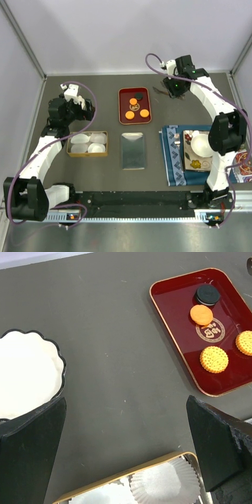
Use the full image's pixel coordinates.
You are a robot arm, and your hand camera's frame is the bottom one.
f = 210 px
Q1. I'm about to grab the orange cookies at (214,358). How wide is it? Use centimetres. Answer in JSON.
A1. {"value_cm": 5}

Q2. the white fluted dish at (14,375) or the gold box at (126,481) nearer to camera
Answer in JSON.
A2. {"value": "gold box"}

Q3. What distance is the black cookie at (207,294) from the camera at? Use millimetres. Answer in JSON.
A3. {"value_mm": 401}

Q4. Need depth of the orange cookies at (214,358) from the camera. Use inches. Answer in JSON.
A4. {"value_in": 14}

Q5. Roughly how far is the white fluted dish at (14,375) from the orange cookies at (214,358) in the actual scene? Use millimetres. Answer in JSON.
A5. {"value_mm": 324}

